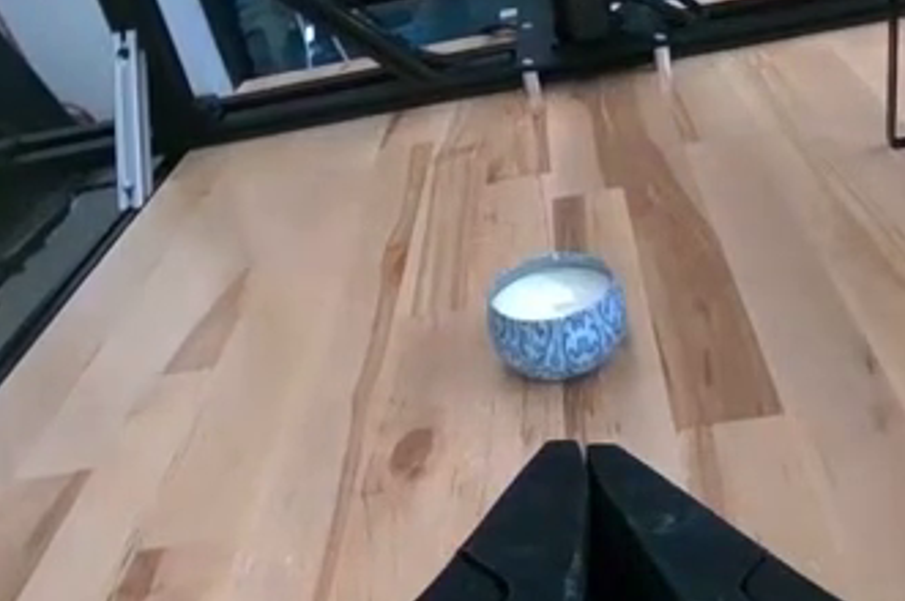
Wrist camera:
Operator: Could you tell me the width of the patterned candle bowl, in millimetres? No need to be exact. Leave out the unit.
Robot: 61
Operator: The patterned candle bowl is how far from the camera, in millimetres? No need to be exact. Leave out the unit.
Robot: 400
